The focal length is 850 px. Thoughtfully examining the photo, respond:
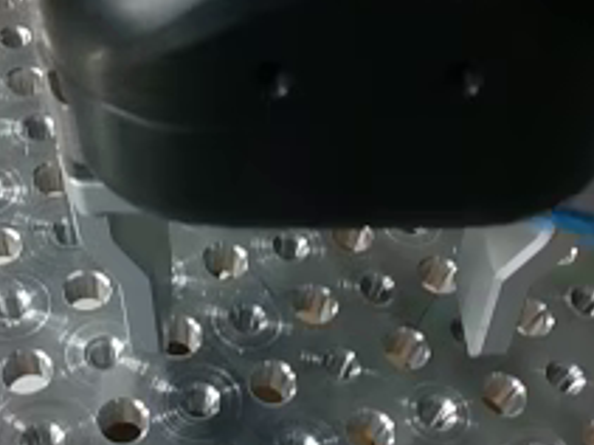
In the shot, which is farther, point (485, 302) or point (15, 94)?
point (15, 94)

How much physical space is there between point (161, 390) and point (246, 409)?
0.016m

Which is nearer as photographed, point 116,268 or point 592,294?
point 116,268

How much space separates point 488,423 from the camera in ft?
0.529

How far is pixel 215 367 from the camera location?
0.521 ft

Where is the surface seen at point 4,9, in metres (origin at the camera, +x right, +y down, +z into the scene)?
(-0.070, -0.050, 0.205)

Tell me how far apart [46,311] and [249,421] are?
0.044 metres

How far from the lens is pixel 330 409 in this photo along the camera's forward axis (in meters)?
0.157

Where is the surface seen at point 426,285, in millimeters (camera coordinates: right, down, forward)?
(27, 13, 179)

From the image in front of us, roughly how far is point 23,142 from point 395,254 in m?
0.083

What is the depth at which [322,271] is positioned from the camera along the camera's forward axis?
0.176 meters

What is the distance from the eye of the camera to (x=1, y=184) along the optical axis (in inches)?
6.90

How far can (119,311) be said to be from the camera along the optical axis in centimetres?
16.2

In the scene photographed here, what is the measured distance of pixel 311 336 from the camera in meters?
0.166

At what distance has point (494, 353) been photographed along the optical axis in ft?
0.558

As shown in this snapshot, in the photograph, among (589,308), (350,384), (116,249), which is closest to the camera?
(116,249)

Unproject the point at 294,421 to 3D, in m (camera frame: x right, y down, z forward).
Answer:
(0.000, 0.036, 0.155)

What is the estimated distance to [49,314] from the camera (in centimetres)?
15.9

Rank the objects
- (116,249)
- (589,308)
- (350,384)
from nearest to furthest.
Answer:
(116,249), (350,384), (589,308)

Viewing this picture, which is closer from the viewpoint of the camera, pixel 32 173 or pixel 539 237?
pixel 539 237

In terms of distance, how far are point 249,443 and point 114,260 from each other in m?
0.043

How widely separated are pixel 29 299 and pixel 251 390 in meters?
0.046
